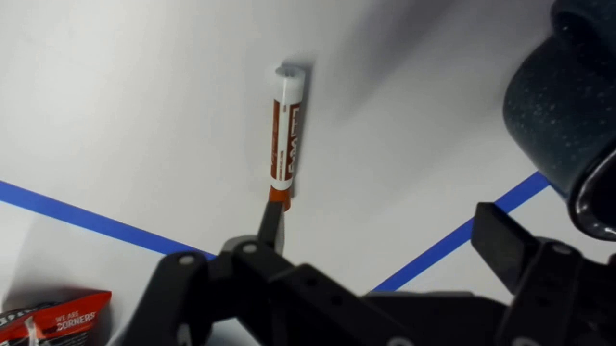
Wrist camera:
what is distance between the red snack bag seen at (72,320) and the blue tape seen at (96,220) approximately 5.0 inches
The blue tape seen at (96,220) and the point at (570,201): which is further from the camera? the blue tape seen at (96,220)
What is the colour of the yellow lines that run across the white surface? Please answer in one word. Blue
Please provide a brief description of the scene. Several objects rest on a white surface marked with blue lines, including a marker, a dark speckled mug and part of a shiny snack package. The black jaws of a gripper extend into view from the bottom edge.
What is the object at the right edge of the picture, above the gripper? It is a dark mug with a speckled finish.
is the camera less than 29 inches away from the point at (425,240) yes
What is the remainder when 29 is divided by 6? The remainder is 5.
depth check: the point at (260,45) vs the point at (137,258), which is farther the point at (137,258)
